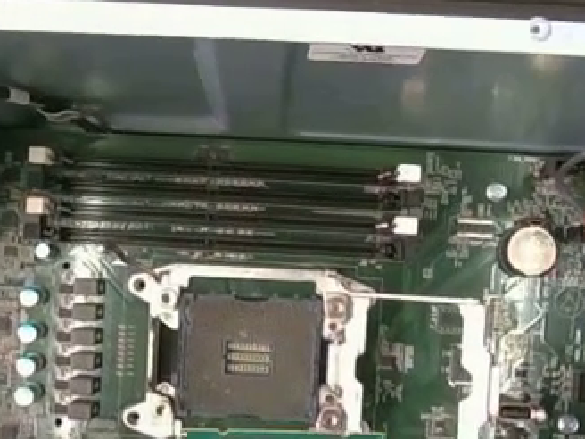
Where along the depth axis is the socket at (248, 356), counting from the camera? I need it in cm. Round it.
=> about 29 centimeters
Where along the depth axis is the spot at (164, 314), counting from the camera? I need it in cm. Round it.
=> about 29 centimeters
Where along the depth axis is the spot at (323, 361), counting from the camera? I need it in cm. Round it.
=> about 29 centimeters
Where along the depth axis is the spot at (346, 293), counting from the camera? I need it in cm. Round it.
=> about 29 centimeters
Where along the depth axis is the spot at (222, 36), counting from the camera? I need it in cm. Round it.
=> about 15 centimeters
